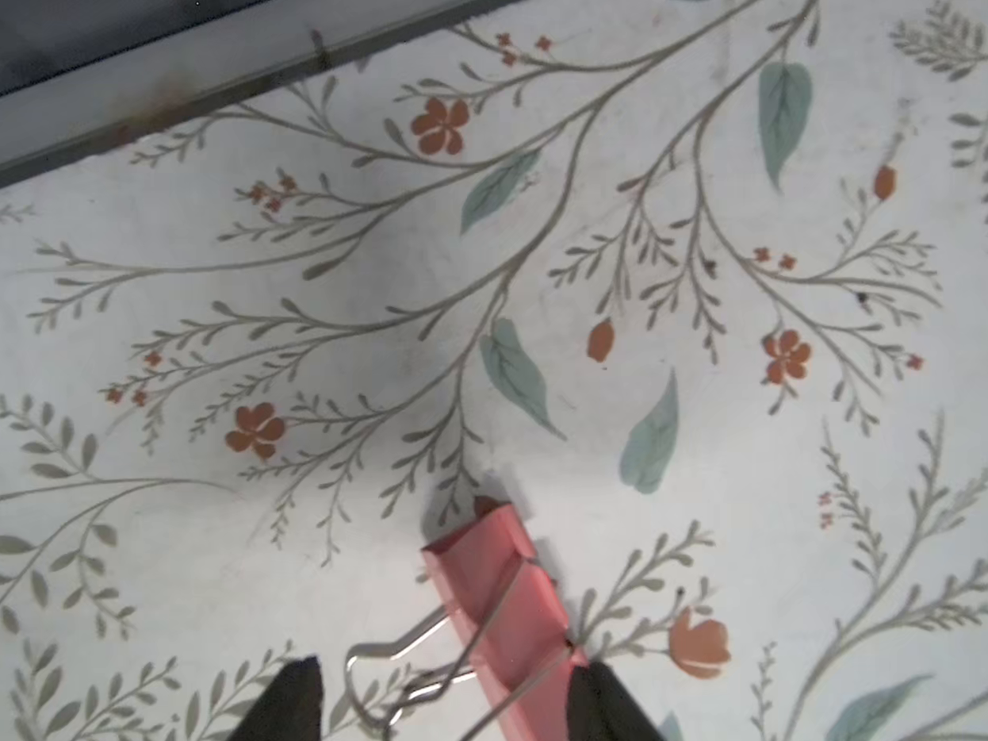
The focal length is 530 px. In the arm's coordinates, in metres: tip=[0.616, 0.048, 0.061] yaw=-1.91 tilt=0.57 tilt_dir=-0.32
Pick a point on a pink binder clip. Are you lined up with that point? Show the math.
Pink binder clip: pixel (502, 604)
Going straight down, the gripper lands at: (455, 621)
Gap right in the picture ≈ 0.011 m
Gap up in the picture ≈ 0.004 m
Picture right, in the arm's axes = (cos(yaw), sin(yaw)) = (cos(-1.91), sin(-1.91)) = (-0.333, -0.943)
Picture up, in the arm's axes = (-sin(yaw), cos(yaw)) = (0.943, -0.333)
Move = gap right × picture right + gap up × picture up = 0.011 × (-0.333, -0.943) + 0.004 × (0.943, -0.333) = (0.000, -0.012) m
Target = tip + move = (0.616, 0.048) + (0.000, -0.012) = (0.616, 0.036) m
Distance to move = √(0.000² + (-0.012)²) = 0.012 m
Lined up (within 0.02 m)? 0.012 < 0.02, so yes
